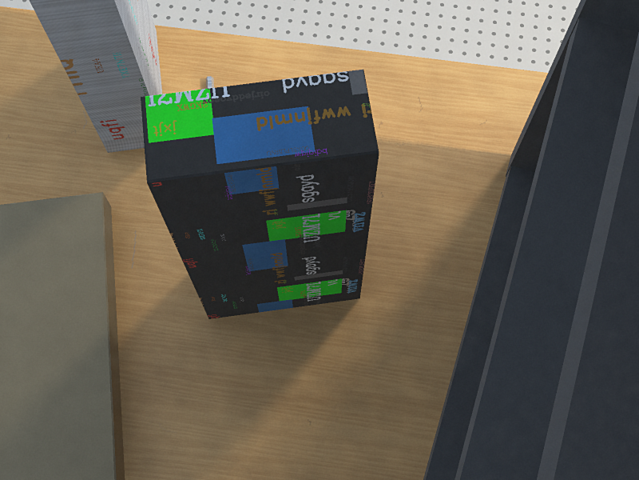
Tell me how far it is between the box seen at (266,188) and the spot at (561,382). Use millimeters. Just the number.

185

Quick one: depth of the box seen at (266,188)? Use millimeters. Just the number.

348

The spot at (505,121) vs the spot at (561,382): is the first one nearer the camera? Write 1 for yes and 0 for no.

0

Distance of the spot at (165,78) from the lens? Use millimeters. Just the number.

565

